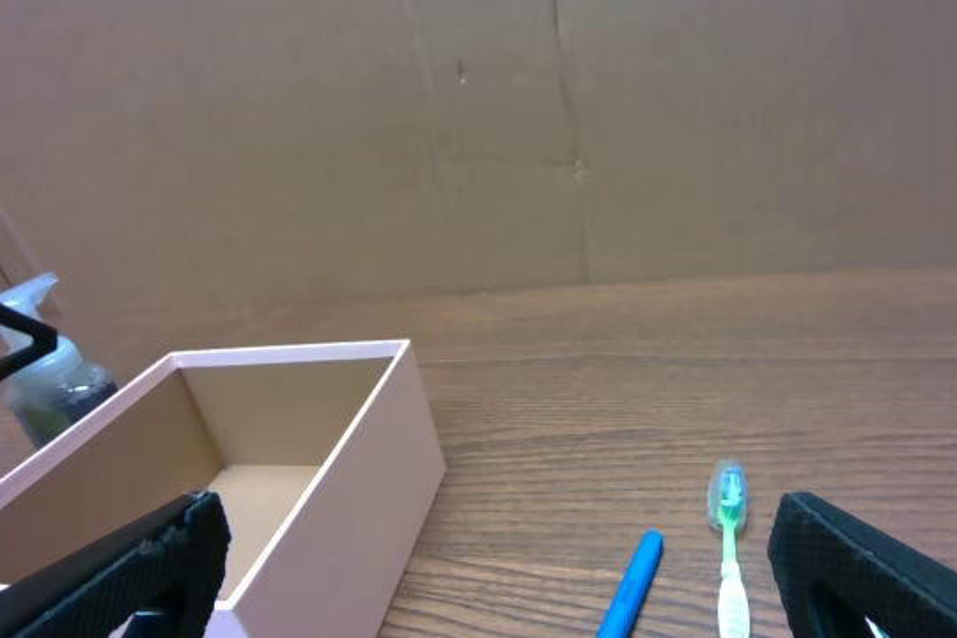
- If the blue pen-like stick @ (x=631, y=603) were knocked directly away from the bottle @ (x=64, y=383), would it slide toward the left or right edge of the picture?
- Right.
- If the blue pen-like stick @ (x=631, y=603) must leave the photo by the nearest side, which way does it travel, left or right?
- Right.
